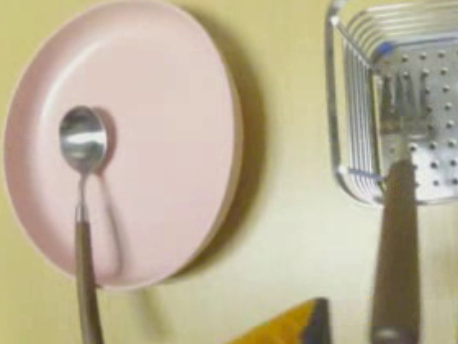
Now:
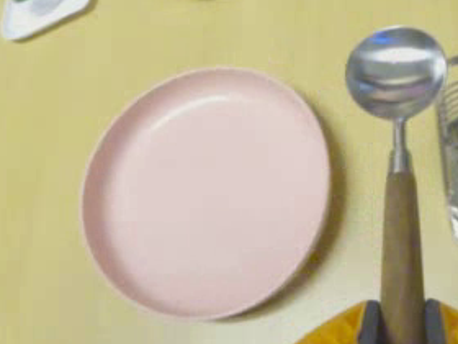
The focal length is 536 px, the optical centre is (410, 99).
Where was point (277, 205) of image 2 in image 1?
[190, 151]
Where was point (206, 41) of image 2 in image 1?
out of view
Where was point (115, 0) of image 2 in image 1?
out of view
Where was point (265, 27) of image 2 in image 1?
out of view
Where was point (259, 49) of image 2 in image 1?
out of view
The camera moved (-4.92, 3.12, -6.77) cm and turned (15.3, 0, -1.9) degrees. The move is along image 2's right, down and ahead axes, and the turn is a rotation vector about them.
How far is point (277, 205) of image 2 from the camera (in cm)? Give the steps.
Same point in image 1: (190, 151)
Lens distortion: too large to triangulate
Estimated depth ≈ 37.0 cm
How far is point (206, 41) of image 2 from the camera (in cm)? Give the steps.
Same point in image 1: out of view, so can't triangulate
Estimated depth ≈ 47.5 cm
